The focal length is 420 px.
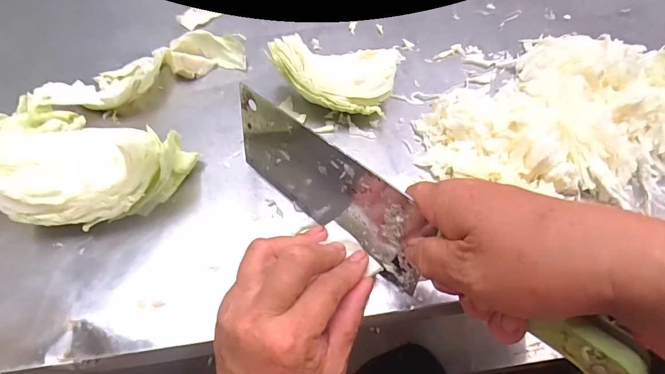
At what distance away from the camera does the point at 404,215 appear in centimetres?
25.3

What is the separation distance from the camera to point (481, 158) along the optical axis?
0.35m

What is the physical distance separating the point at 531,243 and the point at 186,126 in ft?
1.10

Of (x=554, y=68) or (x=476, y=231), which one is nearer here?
(x=476, y=231)

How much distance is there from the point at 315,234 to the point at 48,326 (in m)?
0.19

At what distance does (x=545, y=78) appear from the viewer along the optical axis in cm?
39.5

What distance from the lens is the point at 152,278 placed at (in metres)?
0.31

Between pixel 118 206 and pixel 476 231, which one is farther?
pixel 118 206

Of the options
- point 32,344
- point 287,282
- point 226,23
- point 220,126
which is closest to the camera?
point 287,282

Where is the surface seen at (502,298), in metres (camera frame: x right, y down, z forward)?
(0.075, 0.049, 0.186)

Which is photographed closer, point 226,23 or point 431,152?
point 431,152

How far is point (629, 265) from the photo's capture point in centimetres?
15.9

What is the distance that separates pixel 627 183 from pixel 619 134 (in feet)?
0.14

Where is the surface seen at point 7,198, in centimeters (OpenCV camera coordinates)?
(-23.5, 0.8, 30.6)

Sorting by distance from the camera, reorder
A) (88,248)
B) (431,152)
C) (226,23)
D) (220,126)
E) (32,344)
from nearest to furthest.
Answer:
(32,344) < (88,248) < (431,152) < (220,126) < (226,23)

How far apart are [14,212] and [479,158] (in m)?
0.36

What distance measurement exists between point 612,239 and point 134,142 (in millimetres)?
291

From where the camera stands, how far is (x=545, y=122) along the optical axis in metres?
0.36

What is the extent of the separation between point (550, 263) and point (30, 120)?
39.8 cm

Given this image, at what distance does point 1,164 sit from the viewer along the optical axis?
31.4 cm

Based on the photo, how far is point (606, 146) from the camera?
342 mm

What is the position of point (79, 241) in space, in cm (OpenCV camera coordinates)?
(-19.2, 4.2, 32.3)

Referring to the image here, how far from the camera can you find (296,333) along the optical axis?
0.23 m
